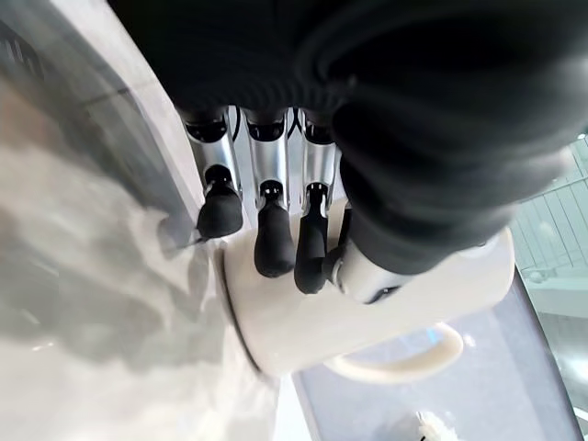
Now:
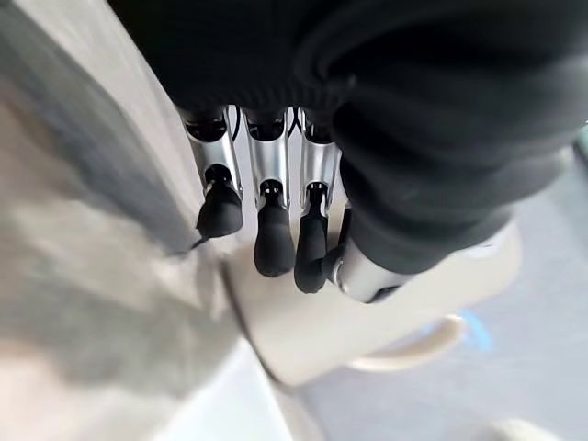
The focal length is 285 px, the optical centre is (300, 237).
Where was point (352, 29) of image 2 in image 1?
on the gripper
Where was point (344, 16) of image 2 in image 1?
on the gripper
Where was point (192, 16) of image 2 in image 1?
on the gripper
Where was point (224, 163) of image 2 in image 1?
on the gripper
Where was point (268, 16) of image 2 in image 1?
on the gripper
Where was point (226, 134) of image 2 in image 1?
on the gripper
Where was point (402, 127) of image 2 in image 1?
on the gripper
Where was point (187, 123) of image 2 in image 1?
on the gripper
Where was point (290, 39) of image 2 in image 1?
on the gripper
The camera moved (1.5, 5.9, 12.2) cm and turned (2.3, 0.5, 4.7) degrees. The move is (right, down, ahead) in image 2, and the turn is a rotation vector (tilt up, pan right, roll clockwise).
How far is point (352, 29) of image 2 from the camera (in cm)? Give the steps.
In image 1: it moves with the camera, so can't triangulate
Depth by eye: about 4.5 cm
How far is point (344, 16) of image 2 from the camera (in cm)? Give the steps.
In image 1: it moves with the camera, so can't triangulate
Depth by eye: about 4.4 cm
